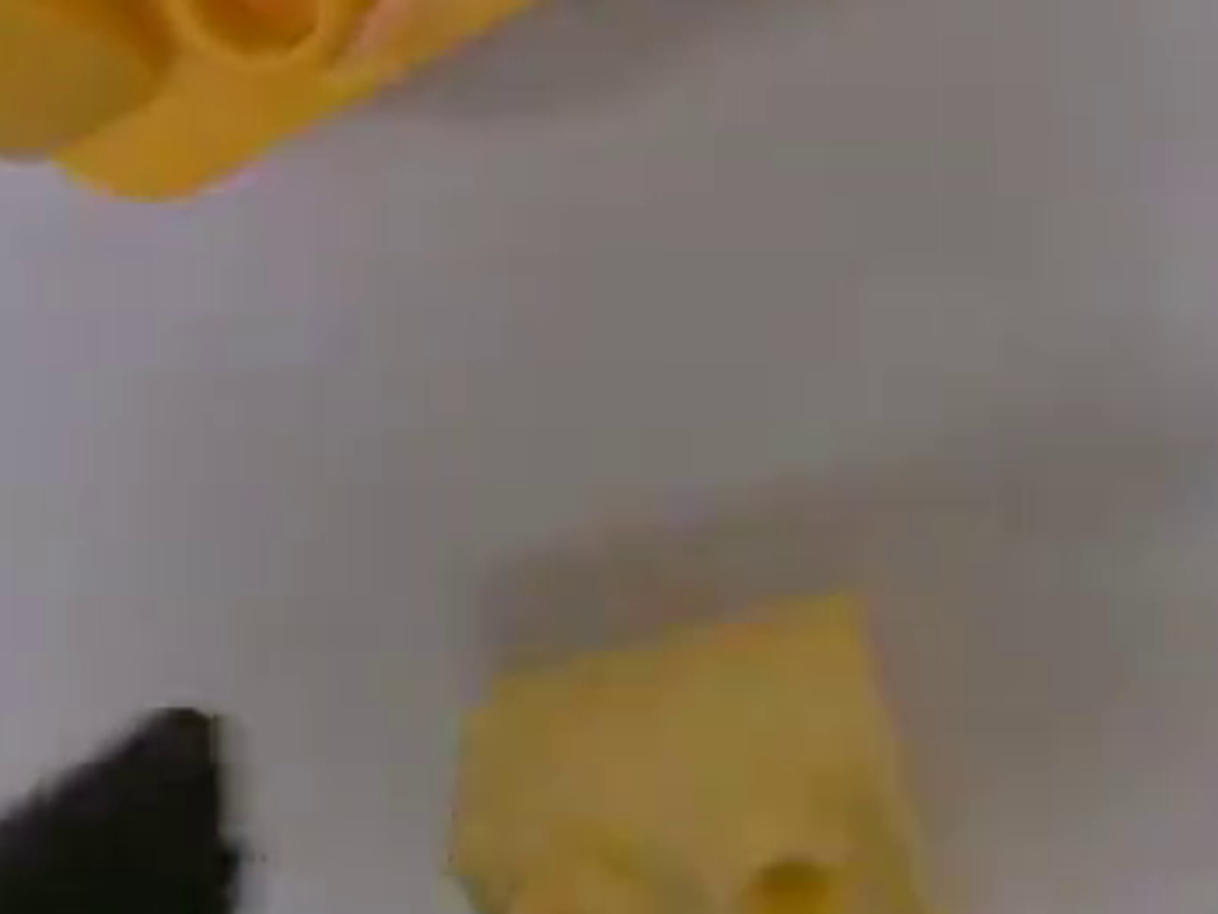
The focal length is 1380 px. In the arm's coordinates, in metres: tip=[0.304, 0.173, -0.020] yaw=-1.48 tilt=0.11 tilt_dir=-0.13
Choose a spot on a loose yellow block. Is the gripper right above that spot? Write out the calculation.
Loose yellow block: at (701, 768)
Where the gripper would land: (787, 778)
Offset right in the image ~ -0.006 m
Offset up in the image ~ 0.001 m
Image right, in the arm's axes = (cos(yaw), sin(yaw)) = (cos(-1.48), sin(-1.48)) = (0.091, -0.996)
Image up, in the arm's axes = (-sin(yaw), cos(yaw)) = (0.996, 0.091)
Move = offset right * image right + offset up * image up = -0.006 * (0.091, -0.996) + 0.001 * (0.996, 0.091) = (0.000, 0.006) m
Target = tip + move = (0.304, 0.173) + (0.000, 0.006) = (0.304, 0.179) m
Length of the move = sqrt(0.000**2 + 0.006**2) = 0.006 m
Lined up (within 0.02 m)? 0.006 < 0.02, so yes
